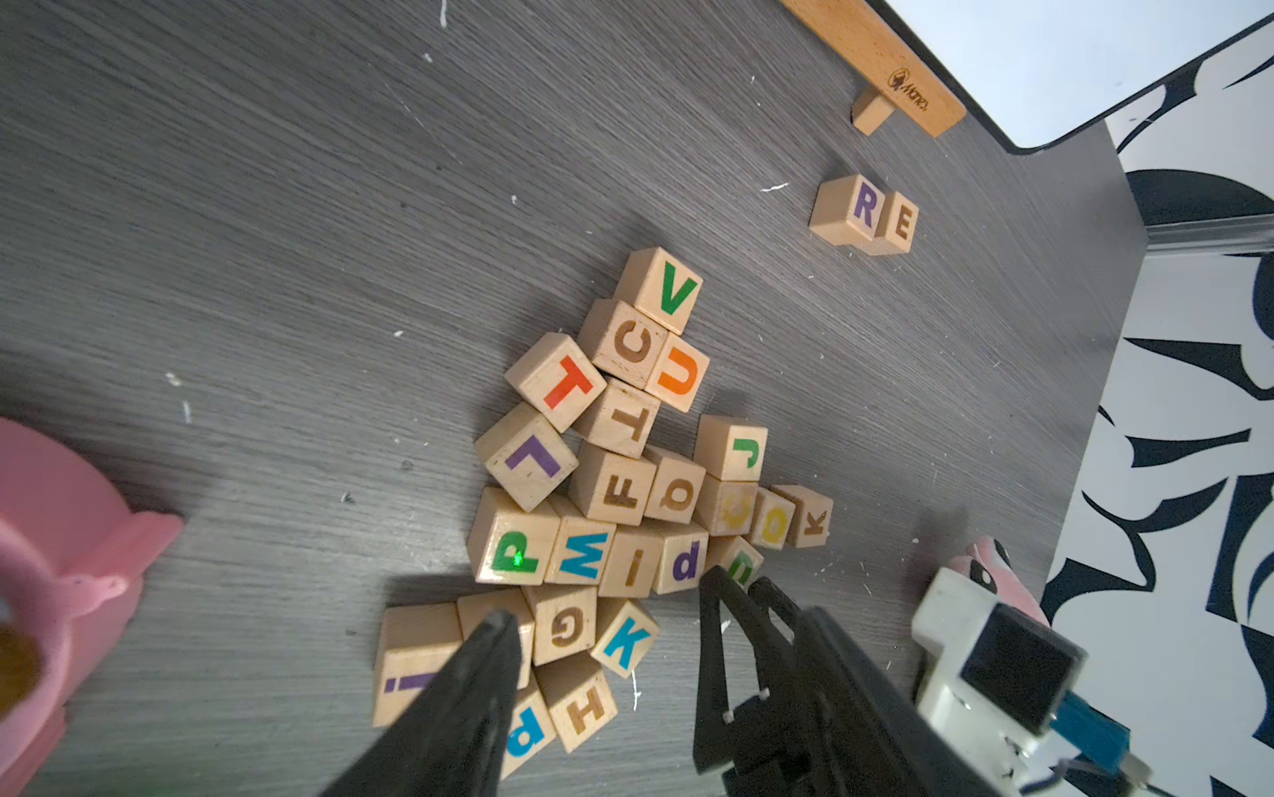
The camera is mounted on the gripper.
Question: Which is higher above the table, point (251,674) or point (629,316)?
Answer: point (629,316)

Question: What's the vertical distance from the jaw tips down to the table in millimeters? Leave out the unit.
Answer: 133

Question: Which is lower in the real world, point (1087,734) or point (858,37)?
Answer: point (858,37)

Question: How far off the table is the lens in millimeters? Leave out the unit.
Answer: 206

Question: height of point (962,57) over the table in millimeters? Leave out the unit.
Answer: 59

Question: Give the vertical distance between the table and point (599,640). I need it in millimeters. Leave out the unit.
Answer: 28

